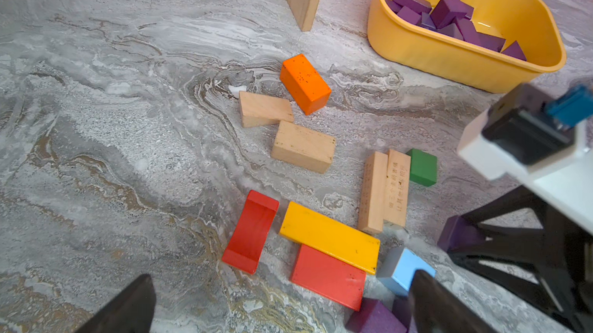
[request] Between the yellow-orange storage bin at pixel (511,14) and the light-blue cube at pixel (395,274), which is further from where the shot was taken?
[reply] Probably the yellow-orange storage bin.
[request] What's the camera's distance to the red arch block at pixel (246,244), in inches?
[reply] About 8.8 in.
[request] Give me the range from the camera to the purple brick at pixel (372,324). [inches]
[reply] The camera is 7.8 in from the purple brick at pixel (372,324).
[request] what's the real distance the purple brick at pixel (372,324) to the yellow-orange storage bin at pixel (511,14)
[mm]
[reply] roughly 466 mm
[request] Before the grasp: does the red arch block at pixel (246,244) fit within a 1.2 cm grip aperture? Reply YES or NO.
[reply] NO
